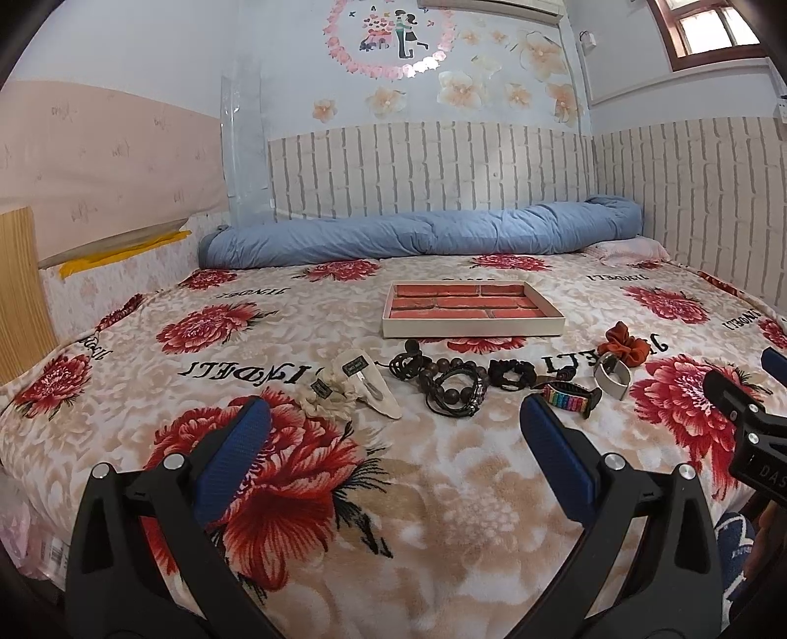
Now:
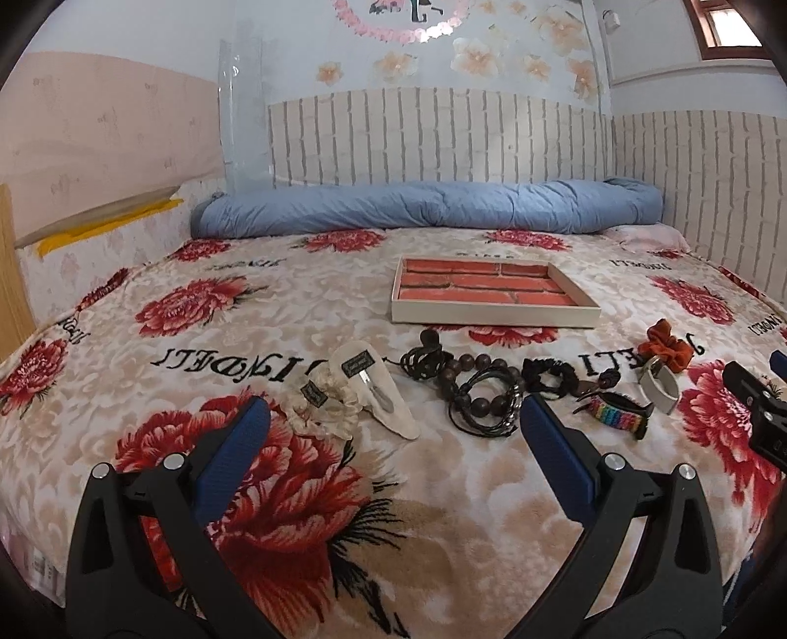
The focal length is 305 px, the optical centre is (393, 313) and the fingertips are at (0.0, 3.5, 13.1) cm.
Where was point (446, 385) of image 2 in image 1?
[424, 380]
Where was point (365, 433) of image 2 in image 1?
[361, 416]
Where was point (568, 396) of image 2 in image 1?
[527, 388]
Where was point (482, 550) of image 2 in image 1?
[447, 491]
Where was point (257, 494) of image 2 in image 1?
[279, 459]
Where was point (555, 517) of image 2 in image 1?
[505, 470]
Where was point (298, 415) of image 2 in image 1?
[310, 403]
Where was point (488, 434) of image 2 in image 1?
[456, 414]
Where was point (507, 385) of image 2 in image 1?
[473, 379]
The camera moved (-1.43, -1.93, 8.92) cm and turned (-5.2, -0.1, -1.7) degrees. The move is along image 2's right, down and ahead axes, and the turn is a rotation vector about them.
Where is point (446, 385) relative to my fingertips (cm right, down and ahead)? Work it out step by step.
In image 1: (424, 380)
Lens distortion: small
Without the rotation = (424, 380) rotated by (5.2, 0.1, 1.7) degrees = (422, 352)
Parallax in y = 352 - 385 = -33 px
Pixels from centre = 352 - 313 = 39 px
Depth = (focal length · move down - pixels from centre · move ahead) / parallax = (305 · (-1.93) - 39 · 8.92) / (-33) = (-588.65 - 347.88) / (-33) = -936.53 / (-33) = 28.4 cm
Right of the camera ≈ 5.1 cm
Down from the camera ≈ 6.9 cm
From the fingertips = (right, down, depth) - fingertips = (5.1, 6.9, 28.4) - (0.0, 3.5, 13.1) = (5.1, 3.4, 15.3) cm
Between the fingers? no
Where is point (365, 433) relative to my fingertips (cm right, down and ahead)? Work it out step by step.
In image 1: (361, 416)
Lens distortion: small
Without the rotation = (361, 416) rotated by (5.2, 0.1, 1.7) degrees = (360, 385)
Parallax in y = 385 - 433 = -48 px
Pixels from centre = 385 - 313 = 72 px
Depth = (focal length · move down - pixels from centre · move ahead) / parallax = (305 · (-1.93) - 72 · 8.92) / (-48) = (-588.65 - 642.24) / (-48) = -1230.89 / (-48) = 25.6 cm
Right of the camera ≈ -2.5 cm
Down from the camera ≈ 10.7 cm
From the fingertips = (right, down, depth) - fingertips = (-2.5, 10.7, 25.6) - (0.0, 3.5, 13.1) = (-2.5, 7.2, 12.5) cm
Between the fingers? no
